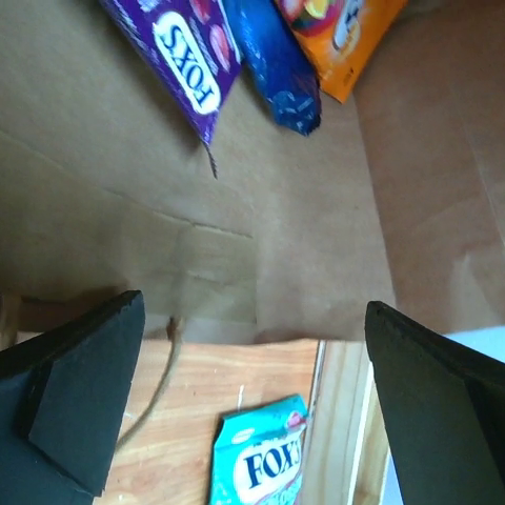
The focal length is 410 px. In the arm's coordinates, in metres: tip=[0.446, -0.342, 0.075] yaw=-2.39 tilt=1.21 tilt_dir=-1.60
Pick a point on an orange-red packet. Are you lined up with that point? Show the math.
Orange-red packet: pixel (338, 32)
Where the gripper would land if it went straight down: (174, 294)
Error right in the image ≈ 0.102 m
Error up in the image ≈ 0.129 m
Image right, in the arm's axes = (cos(yaw), sin(yaw)) = (cos(-2.39), sin(-2.39)) = (-0.731, -0.683)
Image up, in the arm's axes = (-sin(yaw), cos(yaw)) = (0.683, -0.731)
Move = error right × image right + error up × image up = 0.102 × (-0.731, -0.683) + 0.129 × (0.683, -0.731) = (0.014, -0.164) m
Goal = tip + move = (0.446, -0.342) + (0.014, -0.164) = (0.460, -0.506) m
Length of the move = √(0.014² + (-0.164)²) = 0.165 m
Lined up (within 0.02 m)? 0.165 ≥ 0.02, so no
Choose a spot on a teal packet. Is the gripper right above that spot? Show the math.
Teal packet: pixel (259, 442)
Where the gripper would land if it went straight down: (174, 294)
Error right in the image ≈ 0.111 m
Error up in the image ≈ -0.134 m
Image right, in the arm's axes = (cos(yaw), sin(yaw)) = (cos(-2.39), sin(-2.39)) = (-0.731, -0.683)
Image up, in the arm's axes = (-sin(yaw), cos(yaw)) = (0.683, -0.731)
Move = error right × image right + error up × image up = 0.111 × (-0.731, -0.683) + (-0.134) × (0.683, -0.731) = (-0.173, 0.022) m
Goal = tip + move = (0.446, -0.342) + (-0.173, 0.022) = (0.273, -0.320) m
Length of the move = √((-0.173)² + 0.022²) = 0.174 m
Lined up (within 0.02 m)? 0.174 ≥ 0.02, so no
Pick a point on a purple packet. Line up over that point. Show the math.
Purple packet: pixel (183, 37)
Where the gripper would land if it went straight down: (174, 294)
Error right in the image ≈ 0.002 m
Error up in the image ≈ 0.098 m
Image right, in the arm's axes = (cos(yaw), sin(yaw)) = (cos(-2.39), sin(-2.39)) = (-0.731, -0.683)
Image up, in the arm's axes = (-sin(yaw), cos(yaw)) = (0.683, -0.731)
Move = error right × image right + error up × image up = 0.002 × (-0.731, -0.683) + 0.098 × (0.683, -0.731) = (0.065, -0.073) m
Goal = tip + move = (0.446, -0.342) + (0.065, -0.073) = (0.511, -0.415) m
Length of the move = √(0.065² + (-0.073)²) = 0.098 m
Lined up before moving (within 0.02 m)? 0.098 ≥ 0.02, so no
